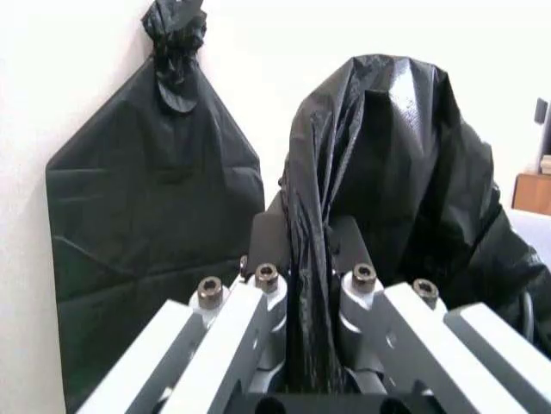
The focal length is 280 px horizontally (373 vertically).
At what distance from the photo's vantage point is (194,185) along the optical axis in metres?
0.434

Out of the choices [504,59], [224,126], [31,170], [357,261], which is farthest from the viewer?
[504,59]

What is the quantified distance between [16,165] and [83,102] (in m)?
0.090

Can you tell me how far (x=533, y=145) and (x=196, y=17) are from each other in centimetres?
190.2

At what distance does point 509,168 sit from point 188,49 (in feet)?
5.128

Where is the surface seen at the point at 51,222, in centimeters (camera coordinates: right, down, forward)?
(-26.9, 1.3, 33.5)

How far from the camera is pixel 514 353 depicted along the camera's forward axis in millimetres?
65

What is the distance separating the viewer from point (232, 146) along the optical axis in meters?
0.469

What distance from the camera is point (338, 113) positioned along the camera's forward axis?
123 millimetres

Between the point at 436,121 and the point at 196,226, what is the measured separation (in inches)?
14.37

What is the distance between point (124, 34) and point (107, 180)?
14.7 centimetres

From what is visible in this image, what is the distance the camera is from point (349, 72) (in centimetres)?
12.9

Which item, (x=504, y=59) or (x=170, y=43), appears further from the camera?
(x=504, y=59)

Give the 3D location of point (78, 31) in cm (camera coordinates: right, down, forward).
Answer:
(-24.2, -16.3, 34.4)

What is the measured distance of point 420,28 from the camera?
0.767 meters

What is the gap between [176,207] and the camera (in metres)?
0.423

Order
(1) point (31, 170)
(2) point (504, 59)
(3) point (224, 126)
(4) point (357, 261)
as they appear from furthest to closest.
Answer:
(2) point (504, 59) > (3) point (224, 126) > (1) point (31, 170) > (4) point (357, 261)

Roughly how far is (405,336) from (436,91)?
11.5cm

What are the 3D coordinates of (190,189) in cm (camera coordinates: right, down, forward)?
(-12.9, -2.2, 43.2)

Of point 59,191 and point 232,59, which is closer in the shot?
point 59,191

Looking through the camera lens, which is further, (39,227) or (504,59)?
(504,59)

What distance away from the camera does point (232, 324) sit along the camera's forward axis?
7.4 centimetres

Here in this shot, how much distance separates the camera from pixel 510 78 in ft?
3.950
